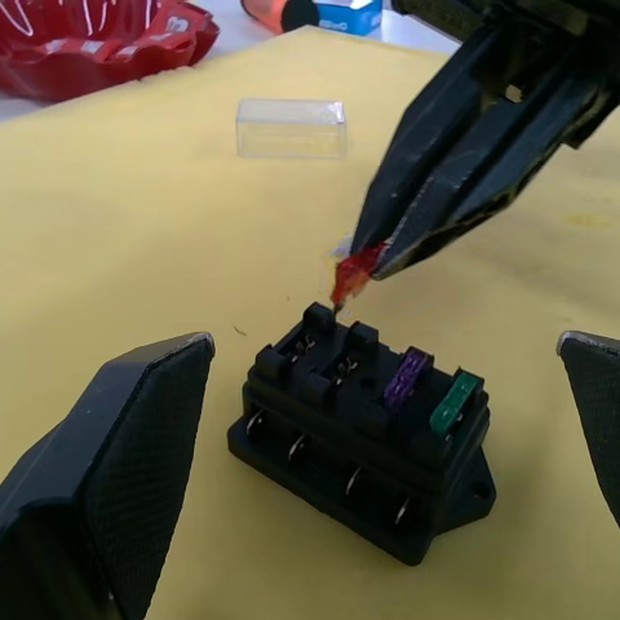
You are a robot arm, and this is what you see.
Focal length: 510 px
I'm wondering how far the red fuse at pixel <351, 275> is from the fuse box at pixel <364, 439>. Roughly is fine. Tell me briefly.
Close to 4 centimetres.
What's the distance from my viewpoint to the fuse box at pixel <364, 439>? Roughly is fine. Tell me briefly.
Close to 13 centimetres.
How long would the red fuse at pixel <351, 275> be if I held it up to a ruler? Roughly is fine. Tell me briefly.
Somewhere around 2 centimetres.
